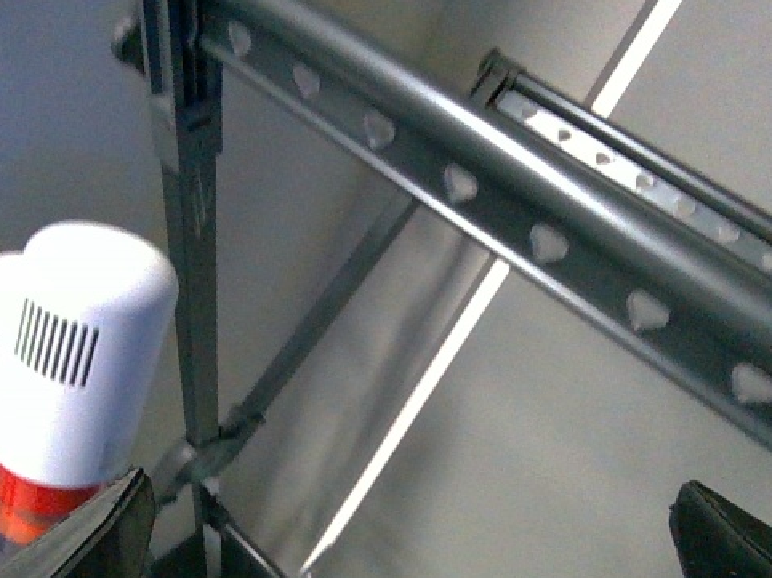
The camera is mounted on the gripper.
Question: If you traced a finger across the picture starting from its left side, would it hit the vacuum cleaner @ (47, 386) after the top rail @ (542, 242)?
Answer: no

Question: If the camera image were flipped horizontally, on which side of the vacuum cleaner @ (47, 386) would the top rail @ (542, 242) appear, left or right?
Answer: left

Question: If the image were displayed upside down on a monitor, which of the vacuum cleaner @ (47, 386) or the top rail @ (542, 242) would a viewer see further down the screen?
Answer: the top rail

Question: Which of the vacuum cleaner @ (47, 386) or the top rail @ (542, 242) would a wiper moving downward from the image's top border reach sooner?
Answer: the top rail

